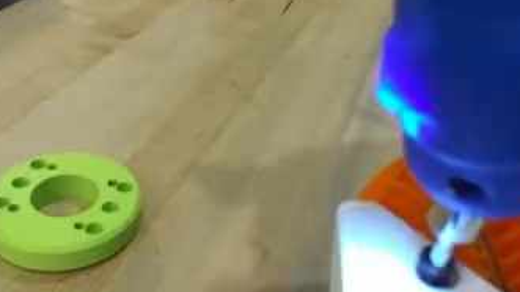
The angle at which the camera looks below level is 37 deg.
